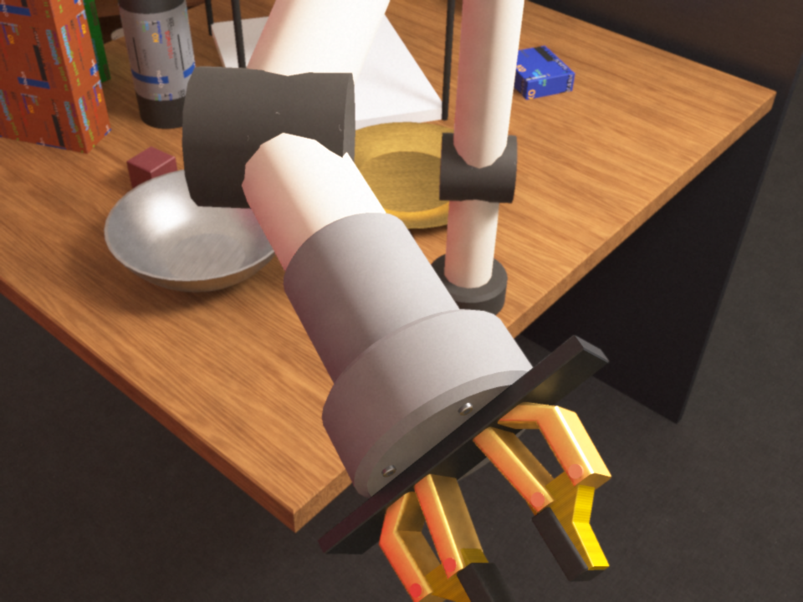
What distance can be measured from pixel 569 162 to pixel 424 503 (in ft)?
2.803

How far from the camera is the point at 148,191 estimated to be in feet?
3.184

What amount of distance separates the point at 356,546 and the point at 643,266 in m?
1.329

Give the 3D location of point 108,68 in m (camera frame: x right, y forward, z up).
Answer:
(-0.386, 1.219, 0.306)

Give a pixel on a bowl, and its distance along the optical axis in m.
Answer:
[184, 237], 0.980 m

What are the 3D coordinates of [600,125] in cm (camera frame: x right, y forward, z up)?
(25.2, 116.9, 22.1)

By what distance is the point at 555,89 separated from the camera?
121.9 cm

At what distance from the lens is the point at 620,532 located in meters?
1.546

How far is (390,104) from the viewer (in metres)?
1.166

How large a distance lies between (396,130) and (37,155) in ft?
1.400

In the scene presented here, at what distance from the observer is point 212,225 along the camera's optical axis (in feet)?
3.259

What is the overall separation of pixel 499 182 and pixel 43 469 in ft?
3.799

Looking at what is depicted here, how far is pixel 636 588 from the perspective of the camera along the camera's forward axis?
1.469 metres

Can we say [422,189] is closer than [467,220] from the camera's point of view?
No

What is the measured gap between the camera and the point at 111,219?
925mm

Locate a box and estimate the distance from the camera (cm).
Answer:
[541, 73], 120.9 cm

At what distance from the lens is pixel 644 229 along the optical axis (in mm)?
1538

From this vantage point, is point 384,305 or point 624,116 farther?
point 624,116
